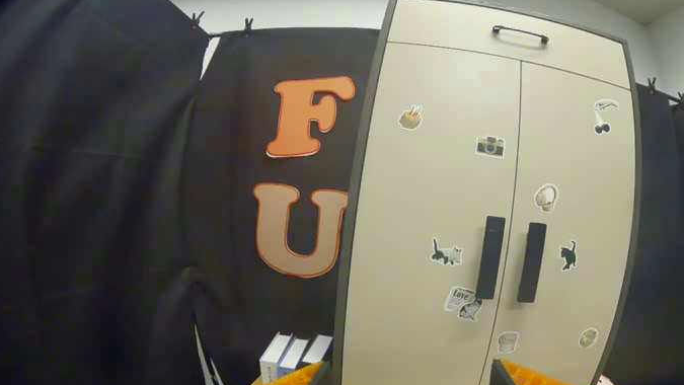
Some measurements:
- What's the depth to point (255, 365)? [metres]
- Looks like 0.982 m.
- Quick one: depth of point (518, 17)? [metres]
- The depth is 0.504 m.
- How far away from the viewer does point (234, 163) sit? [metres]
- Roughly 1.061 m from the viewpoint.
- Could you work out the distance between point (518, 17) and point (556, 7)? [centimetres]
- About 131.7 cm.
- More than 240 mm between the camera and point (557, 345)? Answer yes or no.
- Yes.
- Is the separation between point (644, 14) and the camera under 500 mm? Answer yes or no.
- No.
